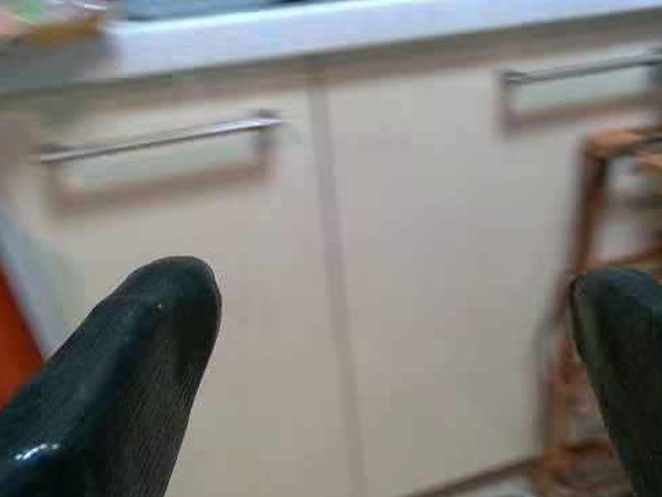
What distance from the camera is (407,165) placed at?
0.591m

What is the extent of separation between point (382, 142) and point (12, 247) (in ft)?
1.210

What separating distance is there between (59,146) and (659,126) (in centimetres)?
62.0

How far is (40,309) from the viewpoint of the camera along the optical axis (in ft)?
1.849

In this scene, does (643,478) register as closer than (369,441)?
Yes

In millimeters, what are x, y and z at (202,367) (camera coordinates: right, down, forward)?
(-23, 21, 100)

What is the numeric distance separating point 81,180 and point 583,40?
0.519 metres

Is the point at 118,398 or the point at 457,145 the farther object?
the point at 457,145

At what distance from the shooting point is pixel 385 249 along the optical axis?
63.7 centimetres

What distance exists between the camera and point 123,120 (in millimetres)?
493

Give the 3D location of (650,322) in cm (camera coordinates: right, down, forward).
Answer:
(4.5, 1.0, 7.6)

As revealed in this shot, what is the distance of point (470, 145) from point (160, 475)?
564mm

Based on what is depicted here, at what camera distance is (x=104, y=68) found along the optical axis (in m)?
0.457

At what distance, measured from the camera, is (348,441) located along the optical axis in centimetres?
78.8

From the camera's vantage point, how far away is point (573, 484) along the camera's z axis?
0.855 metres

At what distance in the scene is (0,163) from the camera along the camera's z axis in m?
0.486

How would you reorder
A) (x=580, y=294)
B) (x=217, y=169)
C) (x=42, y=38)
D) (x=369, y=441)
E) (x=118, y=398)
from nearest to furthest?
(x=118, y=398)
(x=580, y=294)
(x=42, y=38)
(x=217, y=169)
(x=369, y=441)

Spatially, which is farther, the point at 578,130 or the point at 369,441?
the point at 369,441

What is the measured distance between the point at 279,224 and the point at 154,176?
13.4cm

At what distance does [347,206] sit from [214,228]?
14.0cm

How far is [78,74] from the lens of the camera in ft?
1.491

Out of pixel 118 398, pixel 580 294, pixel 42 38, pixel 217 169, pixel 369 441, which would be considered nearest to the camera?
pixel 118 398

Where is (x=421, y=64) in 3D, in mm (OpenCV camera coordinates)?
(89, -180, 538)
